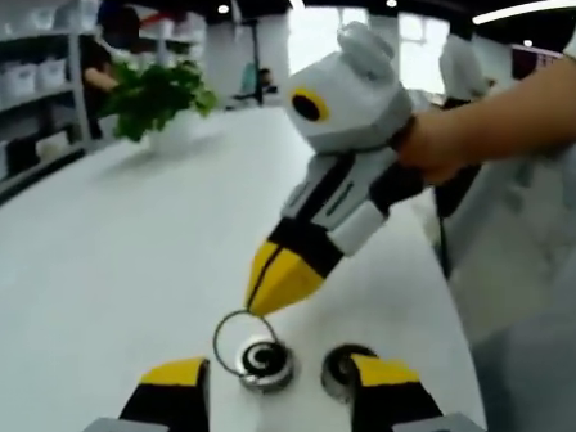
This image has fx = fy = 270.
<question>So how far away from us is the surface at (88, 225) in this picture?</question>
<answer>Approximately 0.387 meters.</answer>
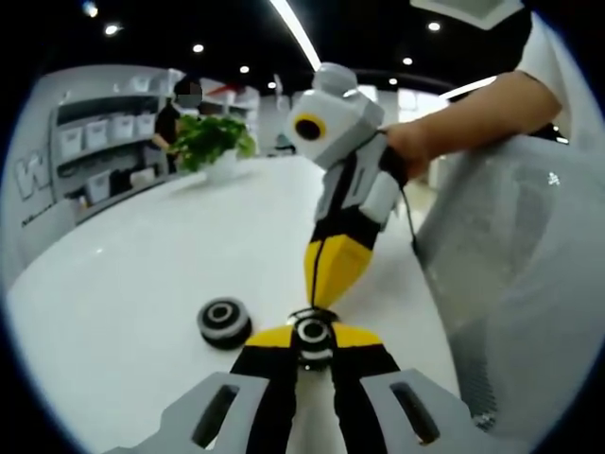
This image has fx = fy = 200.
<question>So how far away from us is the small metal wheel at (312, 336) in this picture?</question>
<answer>Approximately 0.121 meters.</answer>
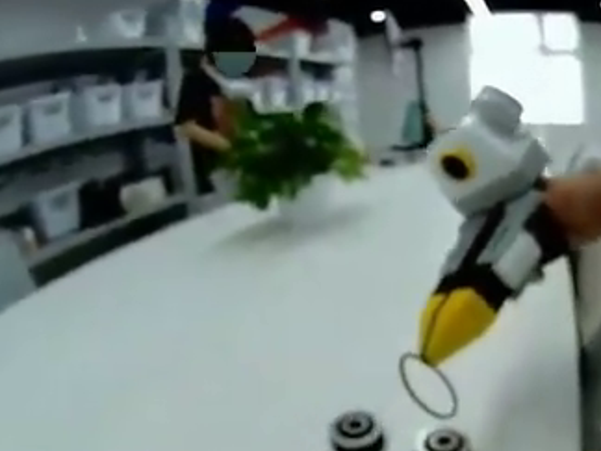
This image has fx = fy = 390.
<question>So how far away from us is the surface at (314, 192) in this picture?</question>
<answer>Approximately 0.963 meters.</answer>
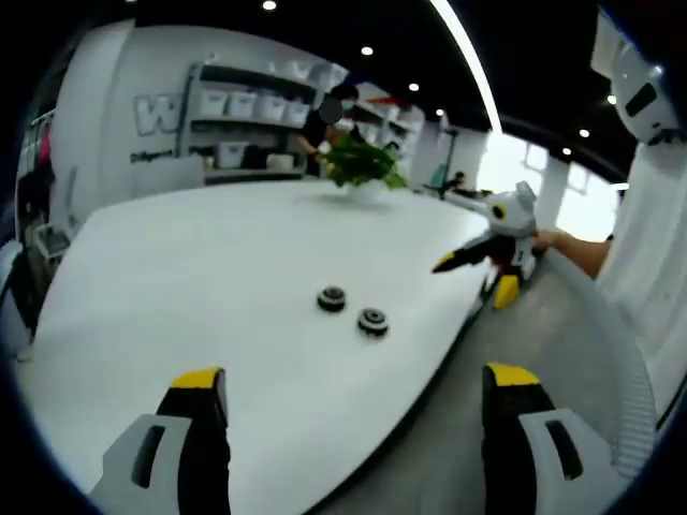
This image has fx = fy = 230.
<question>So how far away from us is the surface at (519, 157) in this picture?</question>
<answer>Approximately 3.397 meters.</answer>
